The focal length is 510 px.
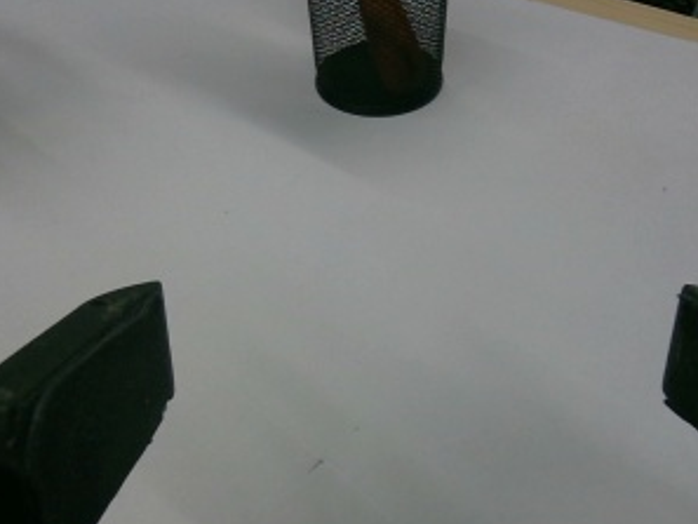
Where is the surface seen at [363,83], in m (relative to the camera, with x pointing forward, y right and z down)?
(0.298, 0.009, -0.104)

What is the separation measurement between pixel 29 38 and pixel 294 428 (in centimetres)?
38.2

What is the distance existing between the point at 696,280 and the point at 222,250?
0.708ft

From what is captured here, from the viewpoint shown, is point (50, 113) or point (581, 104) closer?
point (581, 104)

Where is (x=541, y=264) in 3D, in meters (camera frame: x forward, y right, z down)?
(0.229, 0.088, 0.001)

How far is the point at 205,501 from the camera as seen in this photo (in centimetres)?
17.3

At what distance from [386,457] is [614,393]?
8.9 cm

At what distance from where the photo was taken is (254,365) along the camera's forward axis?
205mm

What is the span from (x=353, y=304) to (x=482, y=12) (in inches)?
11.44

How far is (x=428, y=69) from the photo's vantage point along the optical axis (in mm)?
302

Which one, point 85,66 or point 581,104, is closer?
point 581,104

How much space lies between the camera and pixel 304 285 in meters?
0.229

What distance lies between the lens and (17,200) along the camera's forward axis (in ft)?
0.912

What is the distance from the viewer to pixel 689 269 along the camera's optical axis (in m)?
0.221

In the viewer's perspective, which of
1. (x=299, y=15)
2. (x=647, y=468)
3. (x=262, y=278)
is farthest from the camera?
(x=299, y=15)

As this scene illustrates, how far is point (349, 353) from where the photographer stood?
206mm

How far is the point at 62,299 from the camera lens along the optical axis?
23.3cm

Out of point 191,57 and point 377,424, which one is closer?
point 377,424

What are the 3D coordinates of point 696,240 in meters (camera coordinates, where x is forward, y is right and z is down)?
(0.232, 0.163, -0.010)

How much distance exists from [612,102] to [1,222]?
1.150 ft

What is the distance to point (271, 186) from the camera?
0.897ft

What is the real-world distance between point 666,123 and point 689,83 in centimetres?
5.2

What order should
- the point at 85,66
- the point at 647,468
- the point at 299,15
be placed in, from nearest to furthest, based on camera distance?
the point at 647,468 → the point at 85,66 → the point at 299,15
